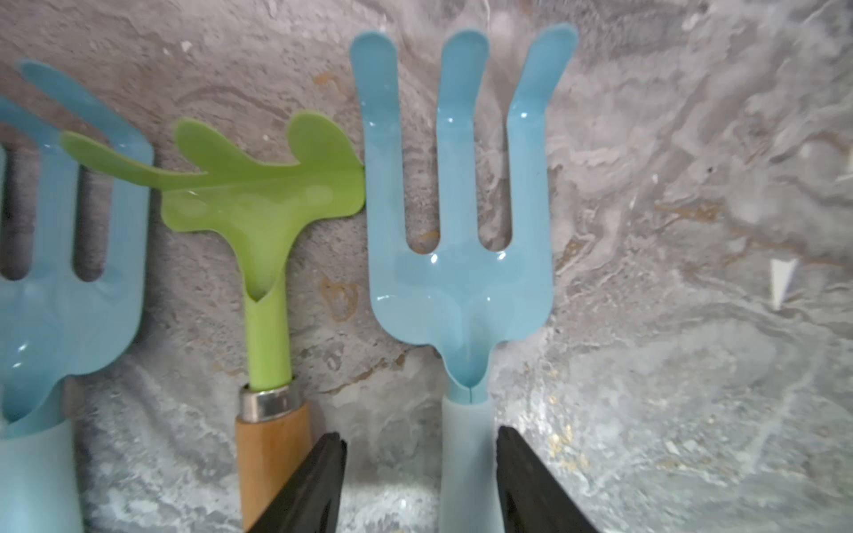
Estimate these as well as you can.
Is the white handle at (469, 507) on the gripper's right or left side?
right
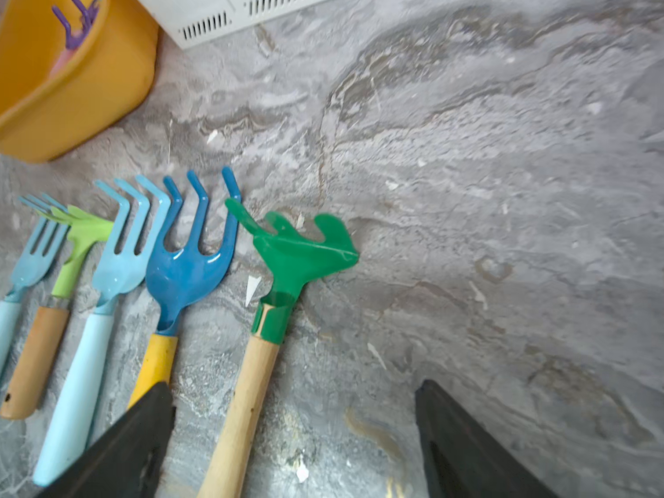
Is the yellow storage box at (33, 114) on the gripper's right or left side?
left
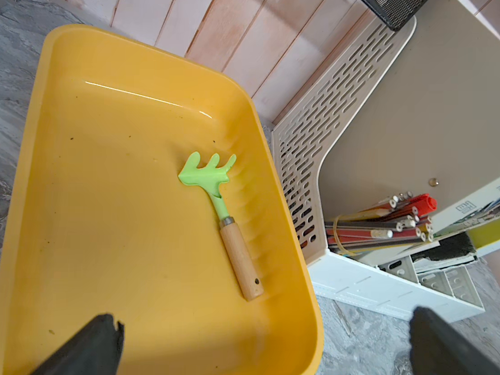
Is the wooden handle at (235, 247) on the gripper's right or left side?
left
